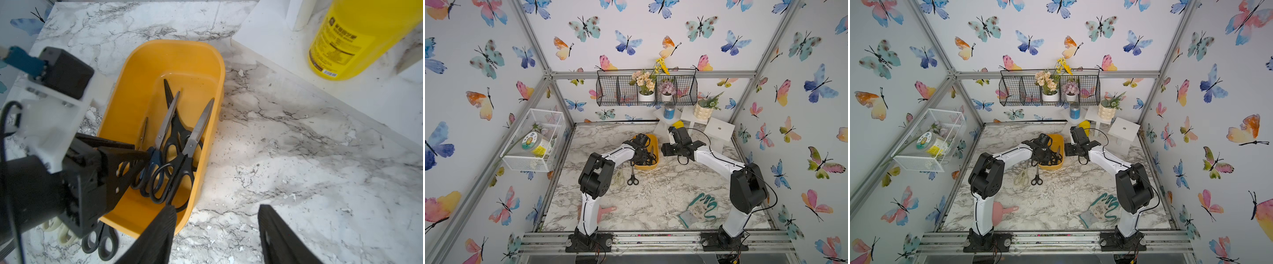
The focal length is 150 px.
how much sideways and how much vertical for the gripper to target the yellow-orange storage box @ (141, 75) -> Left by 12.0 cm and up by 5.5 cm
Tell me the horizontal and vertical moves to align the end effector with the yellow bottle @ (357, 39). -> Right by 13.4 cm and up by 9.8 cm
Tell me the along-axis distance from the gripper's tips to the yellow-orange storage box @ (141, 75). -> Approx. 19.6 cm
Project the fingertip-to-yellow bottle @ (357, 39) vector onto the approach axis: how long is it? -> Approx. 9.8 cm
